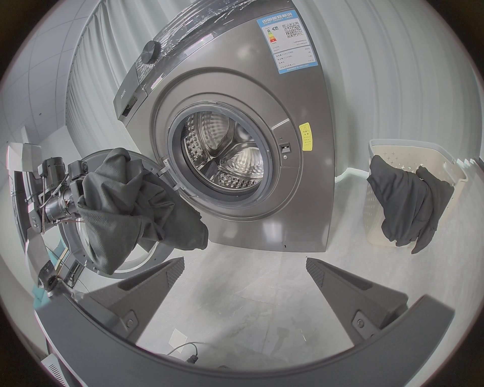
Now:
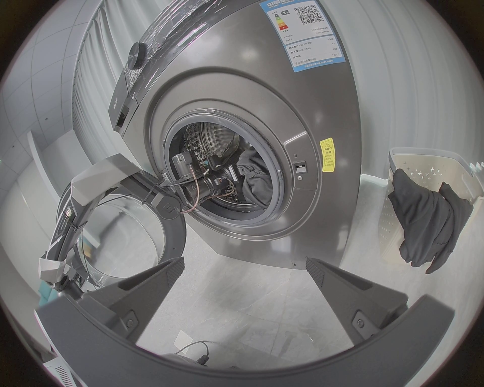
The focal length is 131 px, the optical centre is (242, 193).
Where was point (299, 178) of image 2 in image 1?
[285, 157]
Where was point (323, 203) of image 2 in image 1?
[306, 179]
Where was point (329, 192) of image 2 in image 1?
[309, 168]
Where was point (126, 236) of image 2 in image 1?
hidden
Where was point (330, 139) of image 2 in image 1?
[307, 123]
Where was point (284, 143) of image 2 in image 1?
[272, 128]
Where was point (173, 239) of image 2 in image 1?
hidden
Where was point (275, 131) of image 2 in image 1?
[265, 118]
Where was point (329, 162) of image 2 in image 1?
[307, 142]
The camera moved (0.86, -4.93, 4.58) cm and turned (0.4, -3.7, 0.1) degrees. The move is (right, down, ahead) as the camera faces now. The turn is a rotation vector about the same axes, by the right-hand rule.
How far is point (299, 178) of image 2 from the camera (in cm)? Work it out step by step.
Match in image 1: (285, 157)
Lens distortion: small
Without the rotation = (285, 157) rotated by (-0.4, 3.7, -0.1) degrees = (294, 157)
Disparity in y = 157 - 178 = -21 px
Pixels from centre = 157 - 193 = -36 px
Depth = (focal length * move down - pixels from centre * move ahead) / disparity = (131 * (-4.93) - (-36) * 4.58) / (-21) = (-645.83 - (-164.88)) / (-21) = -480.95 / (-21) = 22.9 cm
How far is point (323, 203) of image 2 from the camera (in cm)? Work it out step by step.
Match in image 1: (306, 179)
Lens distortion: too large to triangulate
Depth ~ 22.8 cm
